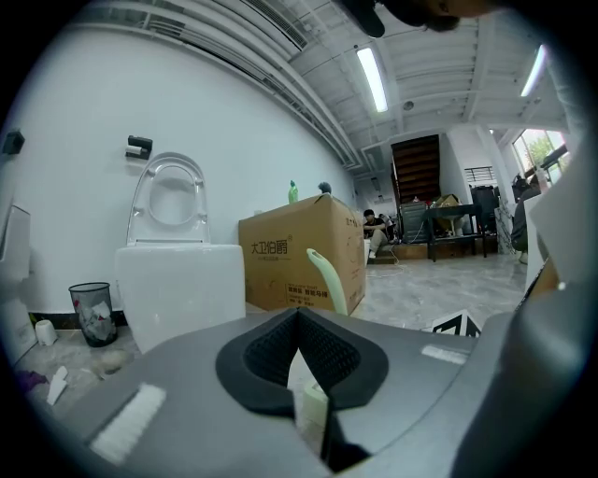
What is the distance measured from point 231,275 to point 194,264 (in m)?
0.092

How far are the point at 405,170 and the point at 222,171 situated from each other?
4384mm

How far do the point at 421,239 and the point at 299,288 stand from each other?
2936 mm

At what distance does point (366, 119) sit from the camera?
2278 millimetres

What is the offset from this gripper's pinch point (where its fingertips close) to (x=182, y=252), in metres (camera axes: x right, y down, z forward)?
(-0.209, -0.029, 0.089)

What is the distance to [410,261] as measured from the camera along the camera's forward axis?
2.097 m

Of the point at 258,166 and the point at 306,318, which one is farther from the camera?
the point at 258,166

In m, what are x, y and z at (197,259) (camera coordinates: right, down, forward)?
(-0.185, 0.037, 0.219)

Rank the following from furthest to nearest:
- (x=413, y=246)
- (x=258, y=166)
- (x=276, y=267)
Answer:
(x=413, y=246) > (x=258, y=166) > (x=276, y=267)

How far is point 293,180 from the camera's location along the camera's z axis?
178.5cm

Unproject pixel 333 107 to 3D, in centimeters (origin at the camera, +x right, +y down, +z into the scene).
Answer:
(59.6, -244.2, 205.4)

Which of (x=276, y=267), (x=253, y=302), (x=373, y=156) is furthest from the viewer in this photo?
(x=373, y=156)

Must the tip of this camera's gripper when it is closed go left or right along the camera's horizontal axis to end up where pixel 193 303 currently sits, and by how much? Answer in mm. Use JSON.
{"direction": "left", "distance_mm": 207}

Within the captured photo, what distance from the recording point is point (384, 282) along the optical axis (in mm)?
1269

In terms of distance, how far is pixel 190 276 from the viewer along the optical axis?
208 mm

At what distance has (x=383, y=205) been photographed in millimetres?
4642

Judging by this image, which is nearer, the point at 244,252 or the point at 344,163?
the point at 244,252

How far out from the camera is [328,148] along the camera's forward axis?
2.875m

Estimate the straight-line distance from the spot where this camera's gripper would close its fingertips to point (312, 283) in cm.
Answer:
57.9

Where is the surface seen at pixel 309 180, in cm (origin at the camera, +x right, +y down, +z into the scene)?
(13.3, -89.6, 210.4)

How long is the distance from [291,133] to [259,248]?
1.870 metres

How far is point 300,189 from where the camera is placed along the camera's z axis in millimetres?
1882

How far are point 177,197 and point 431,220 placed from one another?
10.582 feet

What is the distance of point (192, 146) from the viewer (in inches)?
31.83

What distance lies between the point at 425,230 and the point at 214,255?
3.355m

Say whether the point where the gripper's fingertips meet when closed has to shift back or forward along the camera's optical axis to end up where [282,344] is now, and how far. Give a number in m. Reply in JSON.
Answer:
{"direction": "back", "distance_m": 0.027}

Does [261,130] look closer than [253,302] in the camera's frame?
No
